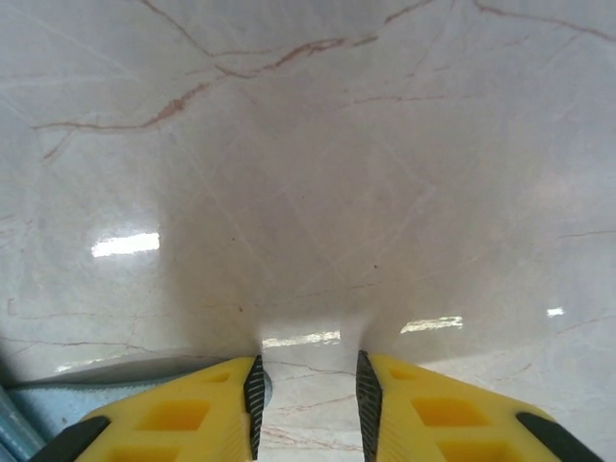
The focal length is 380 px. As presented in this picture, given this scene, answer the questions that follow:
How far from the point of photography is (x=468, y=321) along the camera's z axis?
0.090 metres

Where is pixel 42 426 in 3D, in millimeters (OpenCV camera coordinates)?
(-67, 50, 96)

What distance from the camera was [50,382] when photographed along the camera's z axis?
92 millimetres

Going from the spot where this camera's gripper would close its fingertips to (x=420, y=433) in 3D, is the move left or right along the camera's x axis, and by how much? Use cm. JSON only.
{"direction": "right", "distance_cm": 1.6}

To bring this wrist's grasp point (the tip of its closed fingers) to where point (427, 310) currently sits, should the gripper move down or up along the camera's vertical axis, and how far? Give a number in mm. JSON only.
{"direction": "up", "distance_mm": 17}

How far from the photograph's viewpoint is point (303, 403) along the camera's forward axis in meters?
0.102

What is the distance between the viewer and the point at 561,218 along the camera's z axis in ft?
0.250

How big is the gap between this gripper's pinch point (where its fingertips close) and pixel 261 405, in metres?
0.016

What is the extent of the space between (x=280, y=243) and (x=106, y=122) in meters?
0.037

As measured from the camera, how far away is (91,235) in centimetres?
7.3

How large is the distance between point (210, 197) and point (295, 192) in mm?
16

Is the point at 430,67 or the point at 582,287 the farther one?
the point at 582,287

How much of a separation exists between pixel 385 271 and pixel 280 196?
2.8 centimetres

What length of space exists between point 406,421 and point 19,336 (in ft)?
0.277

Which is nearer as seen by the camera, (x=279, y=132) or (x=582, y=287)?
(x=279, y=132)

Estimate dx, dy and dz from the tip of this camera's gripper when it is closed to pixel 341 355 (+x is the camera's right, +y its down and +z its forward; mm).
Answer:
(8, -5, 0)

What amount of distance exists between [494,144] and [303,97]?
0.116 ft

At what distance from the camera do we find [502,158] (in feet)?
0.227

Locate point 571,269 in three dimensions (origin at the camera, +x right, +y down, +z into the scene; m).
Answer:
(0.060, 0.008, 0.083)

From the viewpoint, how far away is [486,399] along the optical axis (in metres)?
0.066

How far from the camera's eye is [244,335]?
0.088 metres

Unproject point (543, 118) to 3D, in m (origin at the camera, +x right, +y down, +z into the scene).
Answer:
(0.042, -0.020, 0.066)

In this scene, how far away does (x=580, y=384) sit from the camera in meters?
0.104

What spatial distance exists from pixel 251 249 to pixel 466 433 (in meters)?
0.048
